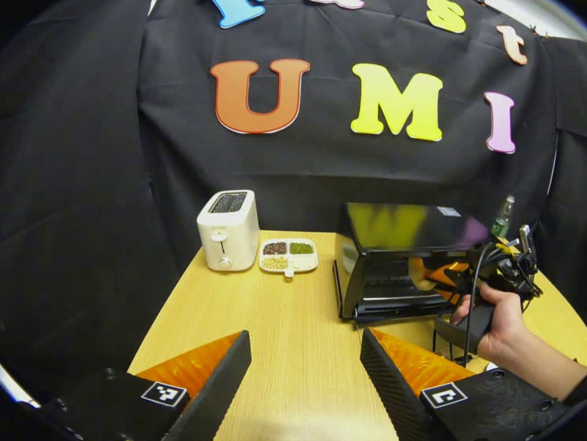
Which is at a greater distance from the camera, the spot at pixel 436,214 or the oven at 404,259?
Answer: That would be the spot at pixel 436,214.
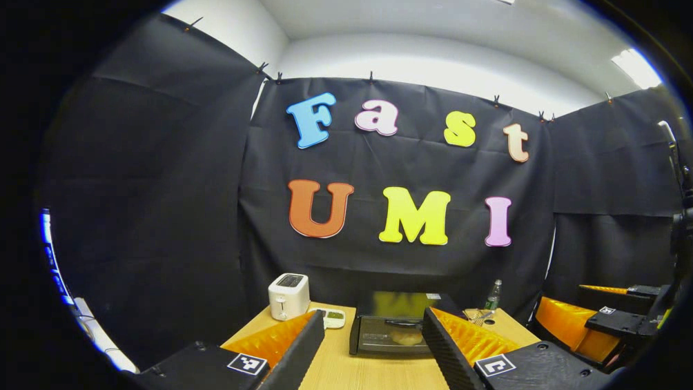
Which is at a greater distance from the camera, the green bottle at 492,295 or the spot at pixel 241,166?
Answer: That would be the spot at pixel 241,166.
